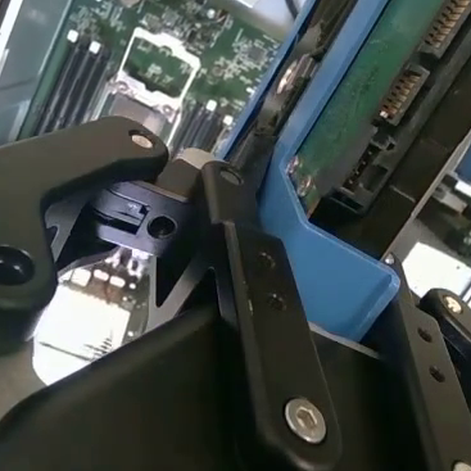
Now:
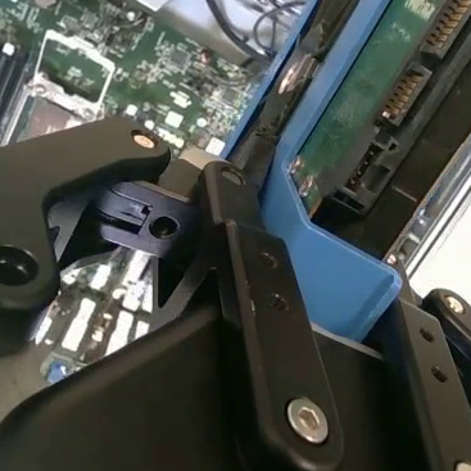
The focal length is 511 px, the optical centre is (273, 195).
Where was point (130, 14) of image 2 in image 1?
[210, 12]
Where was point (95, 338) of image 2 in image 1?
hidden
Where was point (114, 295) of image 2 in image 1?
hidden
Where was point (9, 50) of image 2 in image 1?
[95, 48]
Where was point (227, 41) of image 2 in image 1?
hidden
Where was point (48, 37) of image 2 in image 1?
[135, 35]
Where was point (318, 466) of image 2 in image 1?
on the gripper
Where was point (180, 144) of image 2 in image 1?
hidden
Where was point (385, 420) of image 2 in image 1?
on the gripper
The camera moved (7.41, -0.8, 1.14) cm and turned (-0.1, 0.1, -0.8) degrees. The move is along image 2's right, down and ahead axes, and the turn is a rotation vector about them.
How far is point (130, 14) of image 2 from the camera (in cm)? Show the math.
In image 1: (210, 12)
Lens distortion: small
With the camera's turn undone = (210, 12) rotated by (0.1, -0.1, 0.8) degrees = (212, 10)
Shift in x = 212 - 130 = 82 px
Pixels from centre = 212 - 273 = -61 px
Depth = (focal length · move right - pixels from centre · move ahead) / shift = (511 · 7.41 - (-61) · 1.14) / 82 = (3786.51 - (-69.54)) / 82 = 3856.05 / 82 = 47.0 cm
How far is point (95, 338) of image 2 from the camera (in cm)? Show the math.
In image 1: hidden, so can't triangulate
Depth by eye ≈ 50.0 cm
